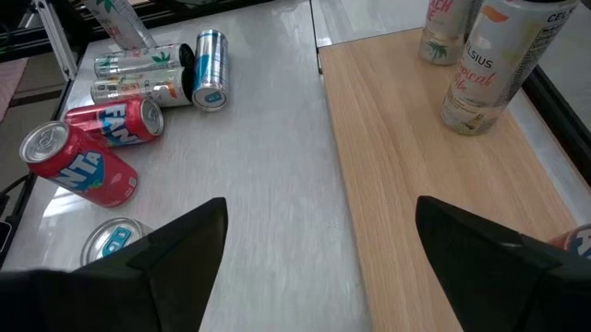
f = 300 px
Is the left half of the image free of the red can near x=66, y=157?
=> no
A vertical line starts at the photo's centre and slides sideways. To reach a side edge without ever crossing the silver can near x=122, y=230, which way should it slide, right or left?
=> right
